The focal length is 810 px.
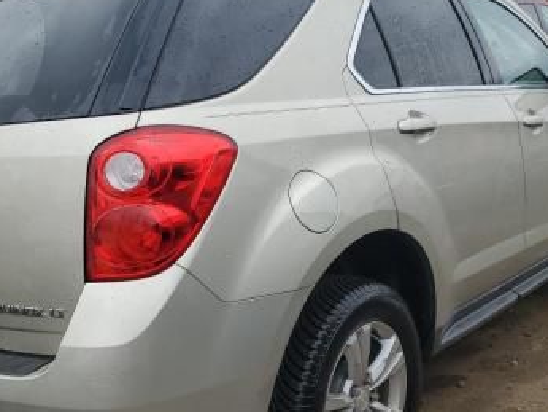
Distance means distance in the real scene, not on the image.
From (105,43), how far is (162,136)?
0.35 m

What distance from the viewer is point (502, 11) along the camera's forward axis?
13.1ft

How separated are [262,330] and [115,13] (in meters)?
0.95

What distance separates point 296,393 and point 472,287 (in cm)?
125

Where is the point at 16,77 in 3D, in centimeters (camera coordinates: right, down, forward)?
(-72, -36, 231)

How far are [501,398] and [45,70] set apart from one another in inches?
96.0

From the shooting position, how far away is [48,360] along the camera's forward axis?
204cm

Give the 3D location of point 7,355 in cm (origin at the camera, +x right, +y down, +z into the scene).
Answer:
(-71, 40, 213)

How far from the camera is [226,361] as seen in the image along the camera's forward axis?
6.87 ft

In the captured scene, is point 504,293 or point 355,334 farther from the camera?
point 504,293

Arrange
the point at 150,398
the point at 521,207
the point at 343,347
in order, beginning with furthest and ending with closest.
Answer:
1. the point at 521,207
2. the point at 343,347
3. the point at 150,398

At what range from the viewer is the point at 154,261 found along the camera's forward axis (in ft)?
6.53

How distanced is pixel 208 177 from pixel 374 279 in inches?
39.3

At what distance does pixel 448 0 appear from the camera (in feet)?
11.4

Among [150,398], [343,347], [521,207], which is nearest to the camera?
[150,398]

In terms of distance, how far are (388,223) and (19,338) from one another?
3.91ft

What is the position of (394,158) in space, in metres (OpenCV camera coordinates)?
(0.40, -0.16, 2.73)

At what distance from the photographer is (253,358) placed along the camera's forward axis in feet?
7.06

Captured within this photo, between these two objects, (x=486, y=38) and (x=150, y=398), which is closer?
(x=150, y=398)

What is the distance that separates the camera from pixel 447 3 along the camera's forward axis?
3468 mm

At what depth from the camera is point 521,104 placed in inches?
145

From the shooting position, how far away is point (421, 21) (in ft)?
10.7
